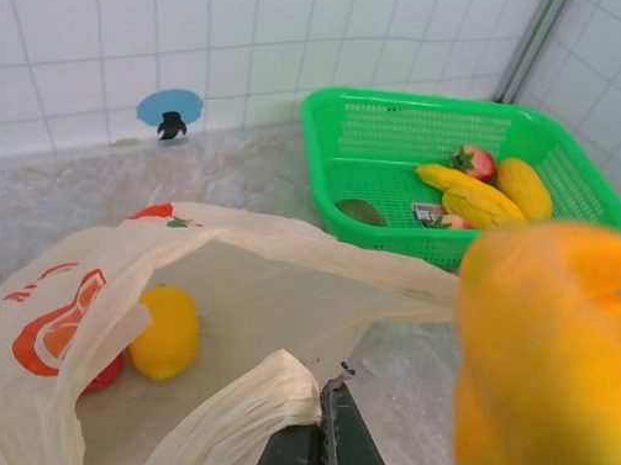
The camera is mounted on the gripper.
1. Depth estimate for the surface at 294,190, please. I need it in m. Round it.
~0.63 m.
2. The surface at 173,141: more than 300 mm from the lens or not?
Yes.
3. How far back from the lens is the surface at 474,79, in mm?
~890 mm.
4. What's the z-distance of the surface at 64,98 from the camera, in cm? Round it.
~59 cm.
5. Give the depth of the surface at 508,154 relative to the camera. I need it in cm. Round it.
~72 cm.
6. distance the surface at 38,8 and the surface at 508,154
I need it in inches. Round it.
~25 in.
